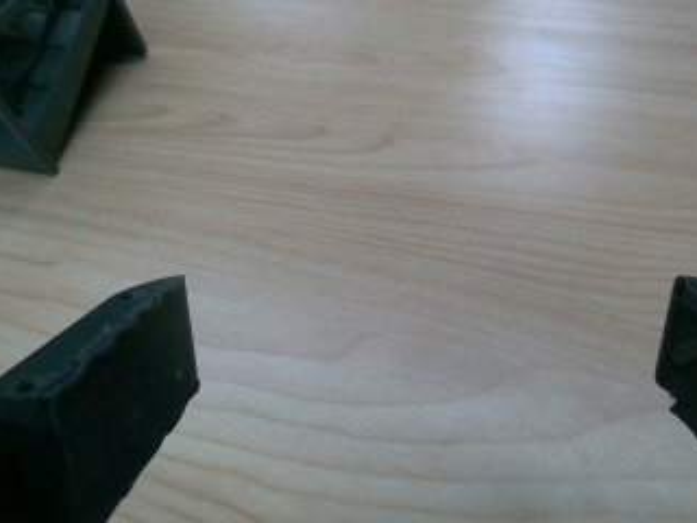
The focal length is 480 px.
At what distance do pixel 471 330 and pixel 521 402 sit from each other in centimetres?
2.9

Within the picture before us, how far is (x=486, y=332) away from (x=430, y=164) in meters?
0.083

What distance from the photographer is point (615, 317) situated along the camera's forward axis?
162 millimetres

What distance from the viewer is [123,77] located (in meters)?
0.268

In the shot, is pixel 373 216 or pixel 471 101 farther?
pixel 471 101

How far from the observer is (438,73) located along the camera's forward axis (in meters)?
0.243

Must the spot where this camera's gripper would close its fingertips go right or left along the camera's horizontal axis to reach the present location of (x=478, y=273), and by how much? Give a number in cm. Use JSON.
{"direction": "right", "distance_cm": 3.2}

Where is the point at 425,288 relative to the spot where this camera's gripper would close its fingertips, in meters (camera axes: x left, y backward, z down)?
(-0.012, -0.066, 0.004)

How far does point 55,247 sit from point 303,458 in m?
0.141

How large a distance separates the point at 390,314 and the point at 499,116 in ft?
0.380

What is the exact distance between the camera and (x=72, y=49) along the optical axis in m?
0.233

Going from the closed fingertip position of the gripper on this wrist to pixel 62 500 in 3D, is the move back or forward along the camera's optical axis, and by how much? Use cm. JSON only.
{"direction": "back", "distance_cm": 5.0}

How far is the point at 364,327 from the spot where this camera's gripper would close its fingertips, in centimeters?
6.4

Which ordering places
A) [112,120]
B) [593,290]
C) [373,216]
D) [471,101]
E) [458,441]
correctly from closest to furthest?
[458,441], [593,290], [373,216], [471,101], [112,120]

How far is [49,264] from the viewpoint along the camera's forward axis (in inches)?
8.04

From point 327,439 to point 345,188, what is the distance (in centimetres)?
10.5

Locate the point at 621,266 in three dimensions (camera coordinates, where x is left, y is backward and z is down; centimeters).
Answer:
(-10.4, -17.2, 0.2)

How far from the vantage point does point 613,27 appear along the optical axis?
0.815 ft

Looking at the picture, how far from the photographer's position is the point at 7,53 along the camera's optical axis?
9.04 inches

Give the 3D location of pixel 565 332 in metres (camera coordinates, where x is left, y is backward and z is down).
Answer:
(-0.077, -0.161, 0.025)

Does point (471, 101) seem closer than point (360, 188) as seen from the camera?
No

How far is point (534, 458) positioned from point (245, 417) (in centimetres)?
9.4

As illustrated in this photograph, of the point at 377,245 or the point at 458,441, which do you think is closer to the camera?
the point at 458,441

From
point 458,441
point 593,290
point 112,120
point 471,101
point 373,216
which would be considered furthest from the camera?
point 112,120

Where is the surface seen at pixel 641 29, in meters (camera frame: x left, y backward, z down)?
(-0.160, -0.244, -0.127)

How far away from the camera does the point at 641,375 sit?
0.150 meters

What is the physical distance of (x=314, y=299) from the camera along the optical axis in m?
0.181
